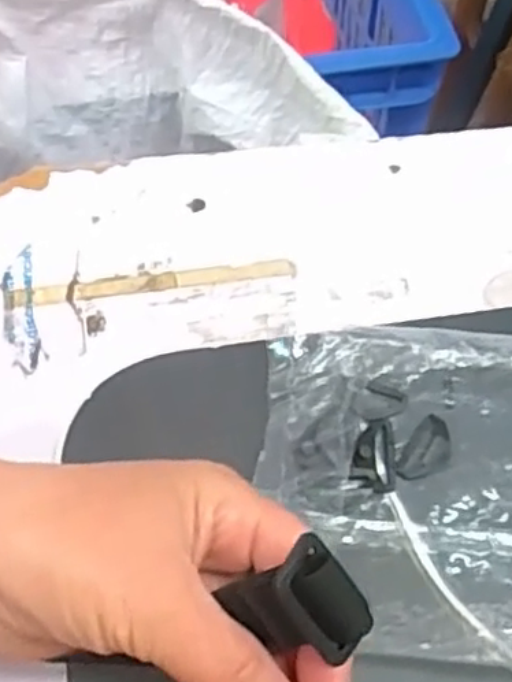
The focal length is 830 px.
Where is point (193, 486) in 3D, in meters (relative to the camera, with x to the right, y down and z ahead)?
(-0.019, 0.044, 0.262)

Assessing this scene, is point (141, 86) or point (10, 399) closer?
point (10, 399)

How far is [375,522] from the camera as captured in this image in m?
0.342

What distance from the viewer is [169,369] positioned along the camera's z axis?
373 mm

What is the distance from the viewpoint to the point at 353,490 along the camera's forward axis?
0.346 metres

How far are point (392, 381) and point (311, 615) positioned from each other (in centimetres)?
14.8

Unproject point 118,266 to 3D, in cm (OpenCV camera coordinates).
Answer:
(-6.5, -3.6, 39.5)

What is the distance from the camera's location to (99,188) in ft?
1.365

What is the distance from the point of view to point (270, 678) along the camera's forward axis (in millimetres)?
243

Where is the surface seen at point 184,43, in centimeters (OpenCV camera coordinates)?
(-5.5, -22.6, 61.9)

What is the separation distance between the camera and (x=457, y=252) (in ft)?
1.339

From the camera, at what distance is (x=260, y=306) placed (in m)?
0.388

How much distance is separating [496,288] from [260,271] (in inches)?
4.50

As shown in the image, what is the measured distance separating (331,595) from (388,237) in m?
0.215

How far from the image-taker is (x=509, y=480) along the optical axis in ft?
1.154

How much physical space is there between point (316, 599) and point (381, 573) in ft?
0.332

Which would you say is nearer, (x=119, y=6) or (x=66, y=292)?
(x=66, y=292)

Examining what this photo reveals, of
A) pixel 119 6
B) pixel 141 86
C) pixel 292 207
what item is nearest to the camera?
pixel 292 207

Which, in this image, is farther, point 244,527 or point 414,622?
point 414,622

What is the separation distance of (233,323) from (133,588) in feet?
0.550

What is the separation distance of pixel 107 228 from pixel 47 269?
0.036 meters

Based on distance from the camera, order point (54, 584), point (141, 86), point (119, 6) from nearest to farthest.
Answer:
point (54, 584) → point (119, 6) → point (141, 86)

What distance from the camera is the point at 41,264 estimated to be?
0.395 m
